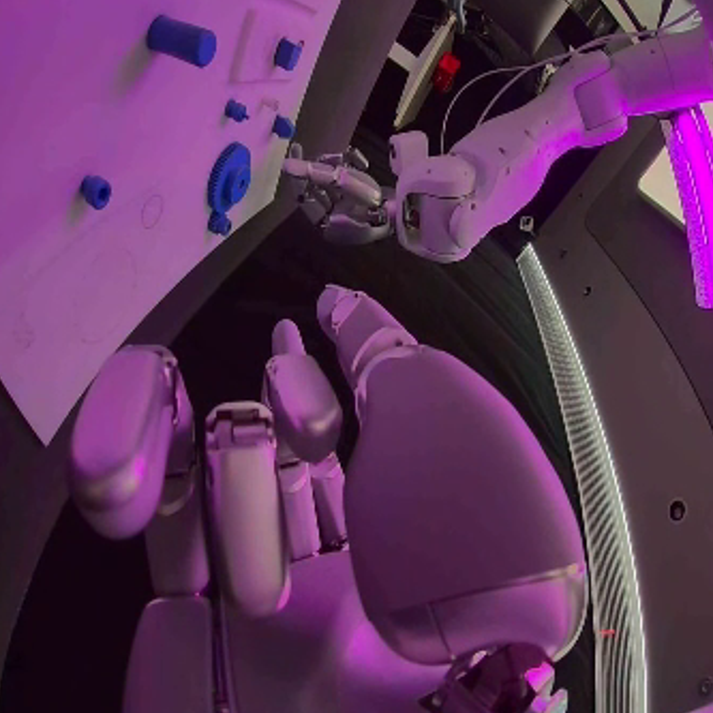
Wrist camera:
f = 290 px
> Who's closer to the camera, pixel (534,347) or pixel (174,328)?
pixel (174,328)
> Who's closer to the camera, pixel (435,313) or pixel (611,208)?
pixel (435,313)
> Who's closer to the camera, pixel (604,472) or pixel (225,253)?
pixel (225,253)
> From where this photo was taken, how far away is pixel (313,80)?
~0.321 metres
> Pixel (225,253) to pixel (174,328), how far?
~0.109 metres
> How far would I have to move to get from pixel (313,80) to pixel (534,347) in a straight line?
~1.871 metres
